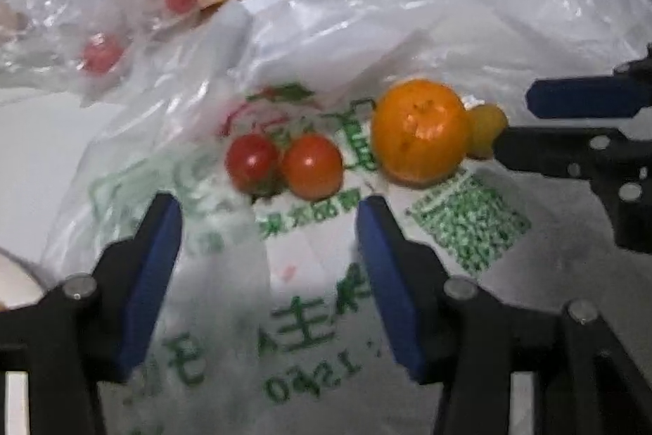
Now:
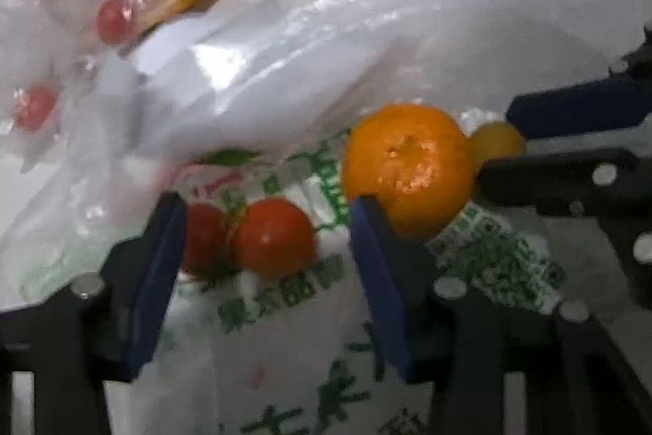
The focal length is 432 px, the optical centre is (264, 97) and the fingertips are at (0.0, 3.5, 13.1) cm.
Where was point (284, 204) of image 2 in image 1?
[322, 141]
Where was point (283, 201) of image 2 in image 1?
[321, 139]
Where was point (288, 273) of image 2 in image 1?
[318, 197]
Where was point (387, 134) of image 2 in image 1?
[410, 97]
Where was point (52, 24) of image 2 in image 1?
out of view
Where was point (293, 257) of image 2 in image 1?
[325, 183]
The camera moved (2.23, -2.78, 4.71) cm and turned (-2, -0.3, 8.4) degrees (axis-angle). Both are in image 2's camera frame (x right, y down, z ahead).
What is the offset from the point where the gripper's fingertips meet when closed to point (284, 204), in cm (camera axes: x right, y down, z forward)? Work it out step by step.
Match in image 1: (322, 141)
Lens distortion: small
Corrected for the turn = (322, 141) rotated by (2, 0.3, -8.4) degrees = (329, 117)
Parallax in y = 117 - 204 = -87 px
Pixels from centre = 117 - 97 = 20 px
Depth = (focal length · move down - pixels from centre · move ahead) / parallax = (432 · (-2.78) - 20 · 4.71) / (-87) = (-1200.96 - 94.2) / (-87) = -1295.16 / (-87) = 14.9 cm
Right of the camera = (x - centre x) · depth / focal length = (284 - 264) · 14.9 / 432 = 0.7 cm
Down from the camera = (y - centre y) · depth / focal length = (204 - 97) · 14.9 / 432 = 3.7 cm
From the fingertips = (right, down, depth) - fingertips = (0.7, 3.7, 14.9) - (0.0, 3.5, 13.1) = (0.7, 0.2, 1.8) cm
Between the fingers? no
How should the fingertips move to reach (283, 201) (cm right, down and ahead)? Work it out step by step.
Match in image 1: (321, 139)
Lens distortion: small
Corrected for the turn = (321, 139) rotated by (2, 0.3, -8.4) degrees = (328, 115)
Parallax in y = 115 - 201 = -86 px
Pixels from centre = 115 - 97 = 18 px
Depth = (focal length · move down - pixels from centre · move ahead) / parallax = (432 · (-2.78) - 18 · 4.71) / (-86) = (-1200.96 - 84.78) / (-86) = -1285.74 / (-86) = 15.0 cm
Right of the camera = (x - centre x) · depth / focal length = (283 - 264) · 15.0 / 432 = 0.7 cm
Down from the camera = (y - centre y) · depth / focal length = (201 - 97) · 15.0 / 432 = 3.6 cm
From the fingertips = (right, down, depth) - fingertips = (0.7, 3.6, 15.0) - (0.0, 3.5, 13.1) = (0.7, 0.1, 1.9) cm
Between the fingers? no
